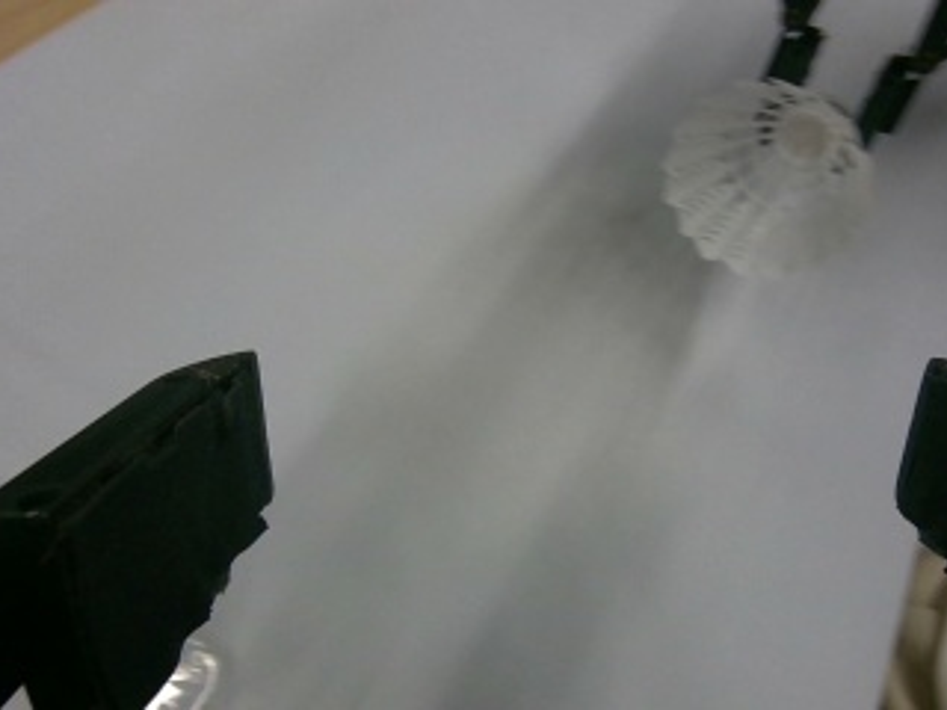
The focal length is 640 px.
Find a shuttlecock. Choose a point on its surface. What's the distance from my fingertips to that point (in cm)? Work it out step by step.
Where the fingertips would meet: pixel (578, 398), depth ≈ 11.4 cm
Shuttlecock: pixel (770, 164), depth ≈ 21.9 cm
Ahead = object depth − fingertip depth = 21.9 − 11.4 = 10.5 cm
Right of the fingertips ≈ 7.5 cm
Down from the fingertips ≈ -7.3 cm
Distance = √(ahead² + right² + down²) = √(10.5² + 7.5² + (-7.3)²) = 14.8 cm
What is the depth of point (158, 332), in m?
0.27
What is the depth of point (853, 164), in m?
0.21
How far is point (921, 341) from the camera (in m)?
0.28
